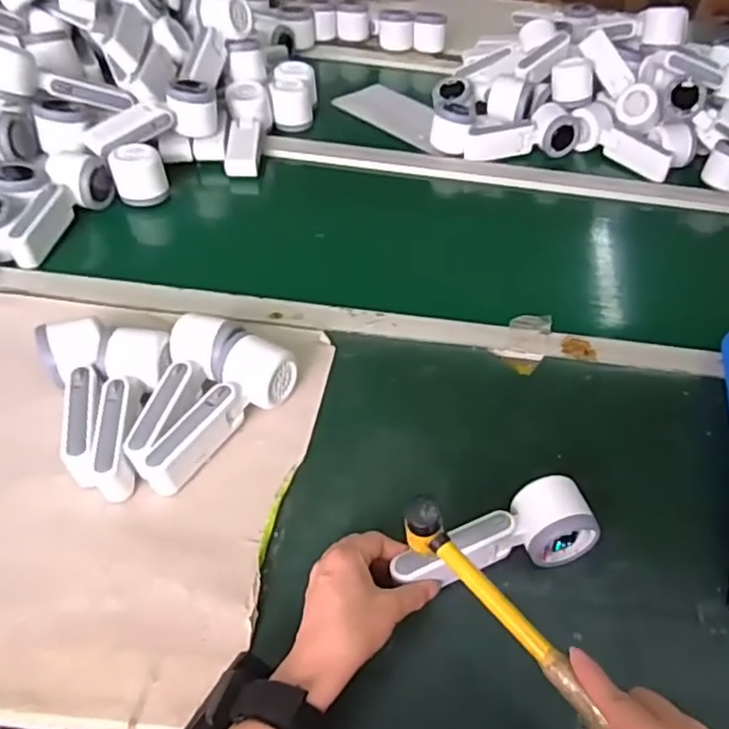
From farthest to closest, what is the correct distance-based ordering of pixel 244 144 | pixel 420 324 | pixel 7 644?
pixel 244 144
pixel 420 324
pixel 7 644

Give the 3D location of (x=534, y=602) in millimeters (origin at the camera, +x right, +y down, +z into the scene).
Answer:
(134, 189, 480)

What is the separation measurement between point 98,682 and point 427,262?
113.4cm

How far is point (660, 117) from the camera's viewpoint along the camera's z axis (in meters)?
0.97

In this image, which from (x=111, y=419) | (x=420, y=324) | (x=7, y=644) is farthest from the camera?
(x=420, y=324)

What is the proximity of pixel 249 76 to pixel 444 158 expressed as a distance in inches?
12.15

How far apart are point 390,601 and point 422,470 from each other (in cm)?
15.9

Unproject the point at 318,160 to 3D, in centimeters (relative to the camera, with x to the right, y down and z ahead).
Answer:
(-6.0, -28.2, 99.6)

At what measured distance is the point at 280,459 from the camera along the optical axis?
58.3cm

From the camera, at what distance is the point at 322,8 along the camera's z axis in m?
1.26

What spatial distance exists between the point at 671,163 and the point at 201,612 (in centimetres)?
85.8

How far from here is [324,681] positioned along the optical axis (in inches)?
14.91

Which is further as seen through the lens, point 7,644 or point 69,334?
point 69,334

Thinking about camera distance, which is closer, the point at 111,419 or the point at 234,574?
the point at 234,574

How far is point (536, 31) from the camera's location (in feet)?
3.50

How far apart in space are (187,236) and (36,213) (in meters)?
0.19

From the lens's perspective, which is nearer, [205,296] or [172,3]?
[205,296]

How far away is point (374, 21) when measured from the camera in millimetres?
1268

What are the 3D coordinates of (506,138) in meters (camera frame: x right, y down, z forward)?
(0.209, -0.318, 0.977)

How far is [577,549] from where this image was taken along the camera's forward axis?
49.3 centimetres

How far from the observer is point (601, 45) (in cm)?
101.9

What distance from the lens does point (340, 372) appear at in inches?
26.07

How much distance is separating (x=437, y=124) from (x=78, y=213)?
48.6cm
